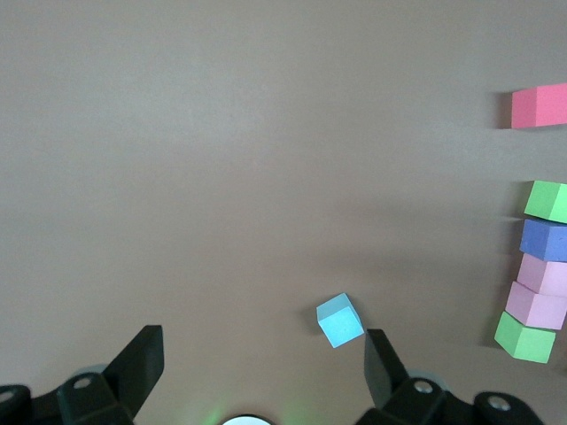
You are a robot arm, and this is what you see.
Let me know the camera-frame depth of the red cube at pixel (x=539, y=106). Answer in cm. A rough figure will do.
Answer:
52cm.
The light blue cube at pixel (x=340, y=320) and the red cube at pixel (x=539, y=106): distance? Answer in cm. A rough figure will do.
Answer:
46cm.
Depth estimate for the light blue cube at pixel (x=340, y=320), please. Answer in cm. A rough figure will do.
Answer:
59cm.
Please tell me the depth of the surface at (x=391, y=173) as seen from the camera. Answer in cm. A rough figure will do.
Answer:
60cm.
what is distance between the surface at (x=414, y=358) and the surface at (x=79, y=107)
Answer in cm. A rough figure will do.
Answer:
77cm.
